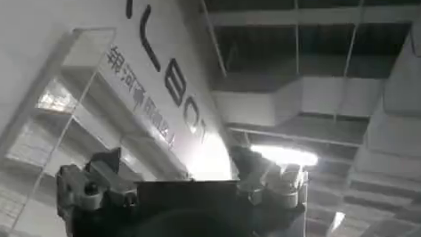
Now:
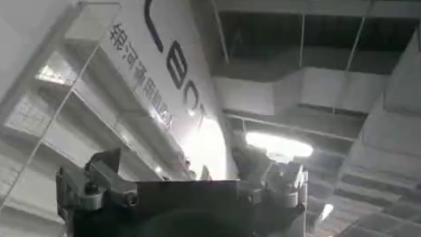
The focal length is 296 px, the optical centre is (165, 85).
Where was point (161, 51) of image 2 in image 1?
[158, 70]
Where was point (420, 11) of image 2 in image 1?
[411, 15]
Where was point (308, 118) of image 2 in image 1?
[310, 127]
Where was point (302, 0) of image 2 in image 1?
[293, 11]
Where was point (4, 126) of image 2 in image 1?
[5, 158]
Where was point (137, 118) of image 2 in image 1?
[139, 138]
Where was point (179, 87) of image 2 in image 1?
[179, 105]
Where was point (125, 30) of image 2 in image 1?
[122, 53]
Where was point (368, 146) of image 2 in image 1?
[372, 151]
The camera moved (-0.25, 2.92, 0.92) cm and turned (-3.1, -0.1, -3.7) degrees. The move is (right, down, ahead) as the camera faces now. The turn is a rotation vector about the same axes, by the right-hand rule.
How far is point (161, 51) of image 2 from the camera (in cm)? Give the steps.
Same point in image 1: (158, 70)
Lens distortion: small
Corrected for the turn = (158, 70) rotated by (3.1, 0.1, 3.7) degrees = (160, 53)
Disparity in y = 53 - 51 = 2 px, too small to triangulate
Estimated depth ≈ 334.2 cm
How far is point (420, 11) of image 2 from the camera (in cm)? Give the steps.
Same point in image 1: (411, 15)
Lens distortion: small
Corrected for the turn = (411, 15) rotated by (3.1, 0.1, 3.7) degrees = (420, 14)
Disparity in y = 14 - 11 = 3 px, too small to triangulate
Estimated depth ≈ 323.0 cm
